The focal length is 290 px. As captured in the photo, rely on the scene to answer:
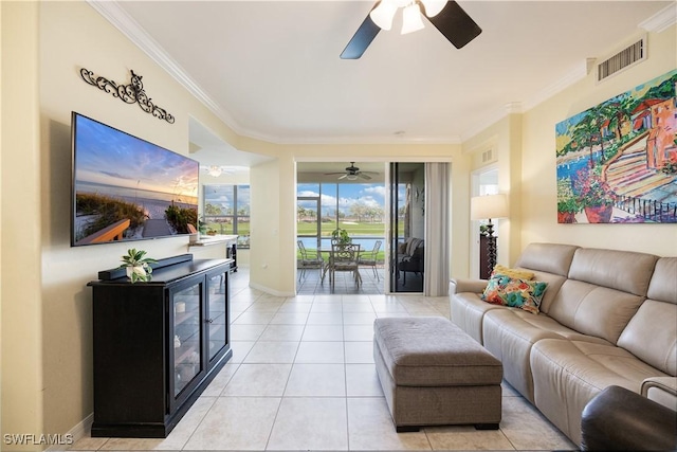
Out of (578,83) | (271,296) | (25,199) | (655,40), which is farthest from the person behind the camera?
(271,296)

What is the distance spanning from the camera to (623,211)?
2.26 metres

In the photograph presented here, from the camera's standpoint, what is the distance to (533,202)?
10.7 feet

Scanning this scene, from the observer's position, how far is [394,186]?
5180mm

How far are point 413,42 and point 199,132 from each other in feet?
8.52

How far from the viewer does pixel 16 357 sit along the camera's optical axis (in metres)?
1.47

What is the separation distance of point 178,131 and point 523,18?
9.57 feet

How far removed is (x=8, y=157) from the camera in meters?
1.47

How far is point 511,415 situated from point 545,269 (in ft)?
4.74

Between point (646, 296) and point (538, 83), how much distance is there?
220 centimetres

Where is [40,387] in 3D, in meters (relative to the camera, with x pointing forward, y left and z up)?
(1.49, 1.53, -0.83)

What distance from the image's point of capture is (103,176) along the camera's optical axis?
170 centimetres

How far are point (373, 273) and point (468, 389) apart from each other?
5595 mm

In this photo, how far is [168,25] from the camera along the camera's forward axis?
2.09m

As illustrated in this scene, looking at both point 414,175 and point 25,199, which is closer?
point 25,199

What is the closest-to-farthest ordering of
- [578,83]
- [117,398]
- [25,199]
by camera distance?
[25,199] → [117,398] → [578,83]

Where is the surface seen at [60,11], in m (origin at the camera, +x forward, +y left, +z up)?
(1.59, 1.53, 1.18)

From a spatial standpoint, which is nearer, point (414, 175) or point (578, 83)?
point (578, 83)

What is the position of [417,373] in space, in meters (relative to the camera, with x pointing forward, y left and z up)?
(1.76, -0.48, -0.90)

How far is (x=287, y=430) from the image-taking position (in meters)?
1.80

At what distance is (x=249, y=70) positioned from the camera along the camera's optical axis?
2686 millimetres

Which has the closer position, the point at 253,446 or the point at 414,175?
the point at 253,446

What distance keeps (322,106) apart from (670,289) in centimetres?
339
